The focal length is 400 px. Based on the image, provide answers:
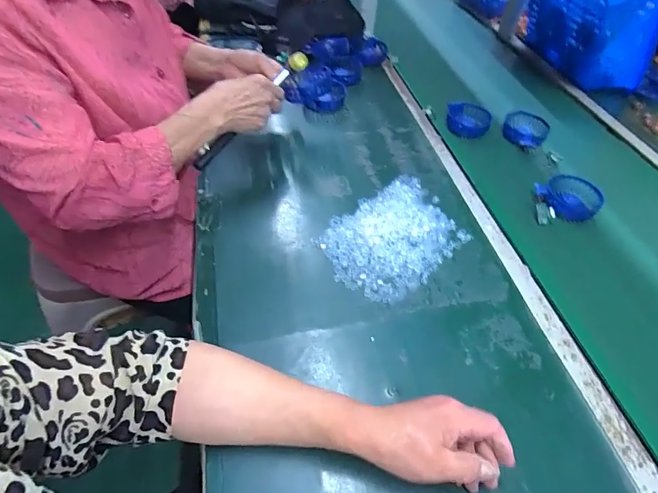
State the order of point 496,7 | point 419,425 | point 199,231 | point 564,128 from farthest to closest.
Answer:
point 496,7, point 564,128, point 199,231, point 419,425

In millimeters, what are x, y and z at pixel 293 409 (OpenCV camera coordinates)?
(-31, 145, 363)

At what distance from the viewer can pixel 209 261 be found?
0.547 meters

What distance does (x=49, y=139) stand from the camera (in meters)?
0.444

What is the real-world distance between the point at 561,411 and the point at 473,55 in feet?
3.906

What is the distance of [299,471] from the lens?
1.272 feet

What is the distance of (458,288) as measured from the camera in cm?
52.3

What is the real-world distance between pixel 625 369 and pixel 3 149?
841mm

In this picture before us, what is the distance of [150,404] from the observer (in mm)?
366

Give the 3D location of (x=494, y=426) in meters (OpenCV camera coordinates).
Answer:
(0.145, 0.157, 0.342)

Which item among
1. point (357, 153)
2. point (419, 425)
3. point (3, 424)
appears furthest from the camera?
point (357, 153)

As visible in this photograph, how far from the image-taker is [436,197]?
2.051 ft

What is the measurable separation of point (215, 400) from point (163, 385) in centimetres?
4.9

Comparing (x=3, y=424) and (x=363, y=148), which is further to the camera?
(x=363, y=148)

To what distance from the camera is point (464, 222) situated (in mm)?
585

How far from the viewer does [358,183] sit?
2.111 ft

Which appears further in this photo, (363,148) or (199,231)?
(363,148)

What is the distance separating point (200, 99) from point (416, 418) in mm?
483

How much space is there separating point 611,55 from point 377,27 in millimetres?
551

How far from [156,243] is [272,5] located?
700 millimetres

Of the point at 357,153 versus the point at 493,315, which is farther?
the point at 357,153

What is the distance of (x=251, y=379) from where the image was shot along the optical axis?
385 millimetres

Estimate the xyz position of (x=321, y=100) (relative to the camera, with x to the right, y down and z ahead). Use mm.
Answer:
(-11, -279, 747)
